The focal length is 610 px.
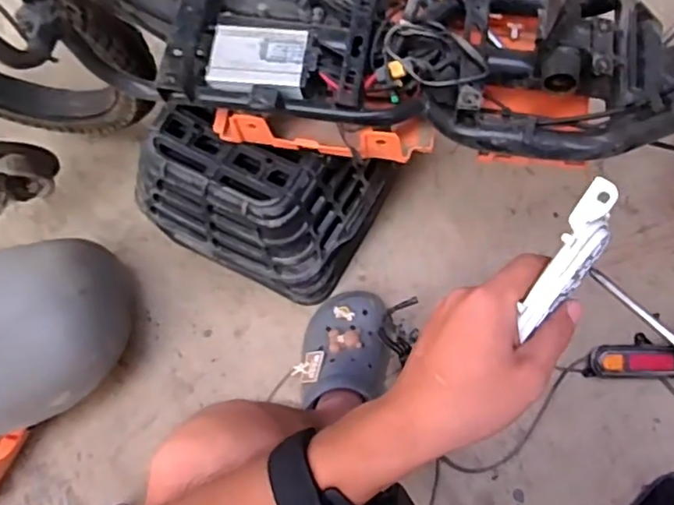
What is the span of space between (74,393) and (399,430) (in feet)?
1.863

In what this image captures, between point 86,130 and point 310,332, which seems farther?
point 86,130

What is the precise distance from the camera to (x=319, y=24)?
2.384 ft

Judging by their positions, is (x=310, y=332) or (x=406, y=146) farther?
(x=310, y=332)

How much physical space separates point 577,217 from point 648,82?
417 millimetres

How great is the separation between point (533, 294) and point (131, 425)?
0.700 m

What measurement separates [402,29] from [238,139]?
0.217 meters

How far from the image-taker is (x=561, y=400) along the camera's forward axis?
31.14 inches

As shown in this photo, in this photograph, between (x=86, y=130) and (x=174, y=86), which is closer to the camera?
(x=174, y=86)

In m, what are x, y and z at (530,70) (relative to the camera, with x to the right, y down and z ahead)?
(0.215, -0.199, 0.663)

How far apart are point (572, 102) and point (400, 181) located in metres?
0.304

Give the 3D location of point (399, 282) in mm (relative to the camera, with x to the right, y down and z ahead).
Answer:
(96, 45, 893)

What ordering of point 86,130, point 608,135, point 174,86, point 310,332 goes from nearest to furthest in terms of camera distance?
point 608,135
point 174,86
point 310,332
point 86,130

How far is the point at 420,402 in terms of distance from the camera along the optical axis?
0.304 metres

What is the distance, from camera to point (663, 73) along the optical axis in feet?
2.066

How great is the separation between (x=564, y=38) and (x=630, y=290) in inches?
16.02

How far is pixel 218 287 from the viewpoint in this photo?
2.993 ft

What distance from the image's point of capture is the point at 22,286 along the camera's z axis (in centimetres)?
78.8

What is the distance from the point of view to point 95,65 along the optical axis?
2.175ft

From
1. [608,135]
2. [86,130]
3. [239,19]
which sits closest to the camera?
[608,135]

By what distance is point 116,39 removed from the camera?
30.70 inches

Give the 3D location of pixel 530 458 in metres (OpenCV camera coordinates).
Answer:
(0.260, 0.277, 0.769)

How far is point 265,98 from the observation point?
2.121ft
